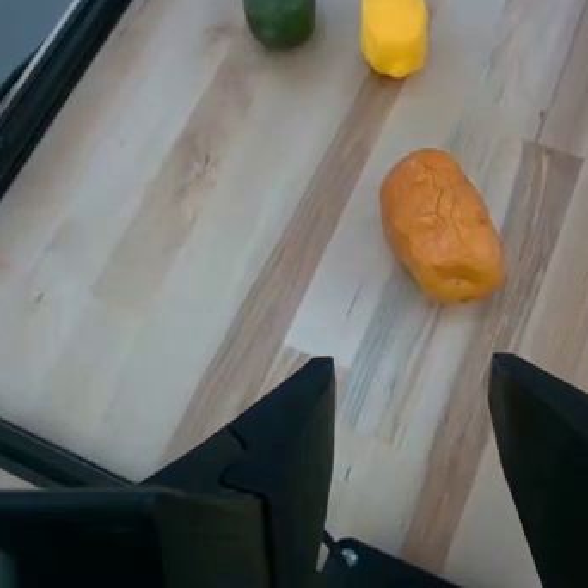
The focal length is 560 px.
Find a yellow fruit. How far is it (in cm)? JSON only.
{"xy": [394, 6], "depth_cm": 35.7}
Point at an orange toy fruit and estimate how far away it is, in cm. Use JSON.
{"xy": [441, 229], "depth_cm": 29.9}
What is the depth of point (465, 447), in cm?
31.4
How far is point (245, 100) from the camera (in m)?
0.395
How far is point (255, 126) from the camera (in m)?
0.388
